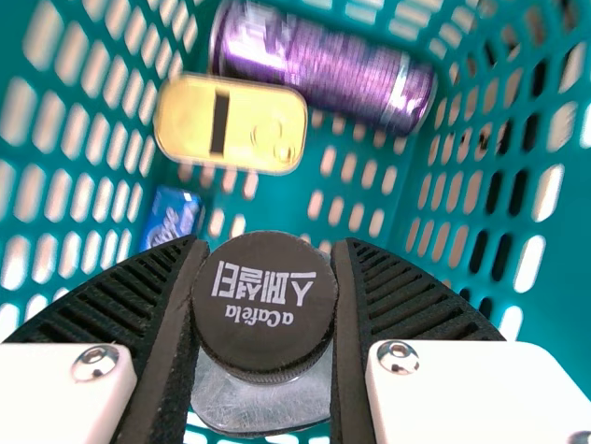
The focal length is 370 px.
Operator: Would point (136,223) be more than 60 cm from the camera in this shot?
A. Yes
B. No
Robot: B
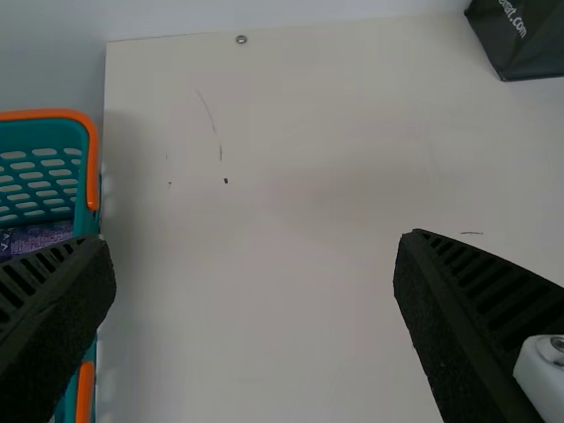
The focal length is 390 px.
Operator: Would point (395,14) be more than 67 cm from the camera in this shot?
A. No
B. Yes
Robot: A
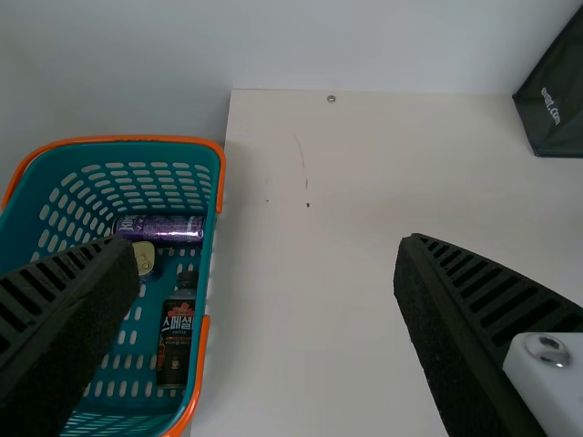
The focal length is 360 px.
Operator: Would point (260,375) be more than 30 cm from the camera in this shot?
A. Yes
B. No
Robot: A
